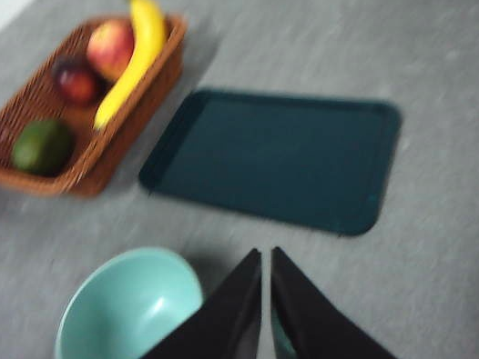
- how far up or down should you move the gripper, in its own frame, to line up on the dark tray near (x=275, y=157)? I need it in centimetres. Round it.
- 8cm down
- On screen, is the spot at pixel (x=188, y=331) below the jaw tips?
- Yes
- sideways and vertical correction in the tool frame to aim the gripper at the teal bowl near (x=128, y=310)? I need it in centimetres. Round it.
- 12cm left, 18cm down
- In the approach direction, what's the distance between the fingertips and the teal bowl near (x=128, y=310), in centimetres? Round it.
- About 19cm
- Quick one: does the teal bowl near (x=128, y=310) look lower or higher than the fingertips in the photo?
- Lower
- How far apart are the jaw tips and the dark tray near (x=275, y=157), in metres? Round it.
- About 0.32m
